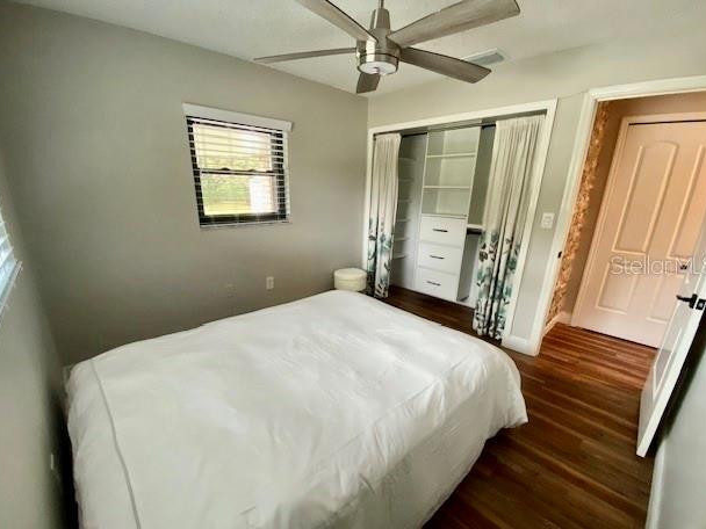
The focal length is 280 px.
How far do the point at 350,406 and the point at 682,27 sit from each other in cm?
273

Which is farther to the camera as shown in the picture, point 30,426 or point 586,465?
point 586,465

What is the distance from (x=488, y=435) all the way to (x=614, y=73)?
2382 millimetres

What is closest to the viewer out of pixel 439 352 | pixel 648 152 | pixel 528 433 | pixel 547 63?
pixel 439 352

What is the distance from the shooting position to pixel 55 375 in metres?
1.62

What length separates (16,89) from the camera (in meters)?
1.57

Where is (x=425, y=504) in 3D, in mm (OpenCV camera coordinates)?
(265, 881, 1049)

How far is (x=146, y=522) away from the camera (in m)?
0.66

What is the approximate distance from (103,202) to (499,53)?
9.83 ft

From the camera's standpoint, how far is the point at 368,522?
84cm

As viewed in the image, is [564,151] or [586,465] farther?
[564,151]

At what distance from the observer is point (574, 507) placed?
1.31 metres

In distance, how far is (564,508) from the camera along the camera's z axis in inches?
51.5

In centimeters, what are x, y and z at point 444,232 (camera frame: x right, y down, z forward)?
(106, -37, 333)

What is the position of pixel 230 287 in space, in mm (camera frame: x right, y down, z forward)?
(-1133, 208, 2597)

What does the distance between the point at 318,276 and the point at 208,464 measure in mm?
2529

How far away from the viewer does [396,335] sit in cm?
157

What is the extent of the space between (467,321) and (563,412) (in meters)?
1.31

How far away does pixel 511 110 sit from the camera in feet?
7.62

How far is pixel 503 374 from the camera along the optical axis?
4.74 ft

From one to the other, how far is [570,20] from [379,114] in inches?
71.9

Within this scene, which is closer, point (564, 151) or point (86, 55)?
point (86, 55)

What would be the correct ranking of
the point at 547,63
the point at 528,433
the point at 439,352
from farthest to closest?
the point at 547,63, the point at 528,433, the point at 439,352
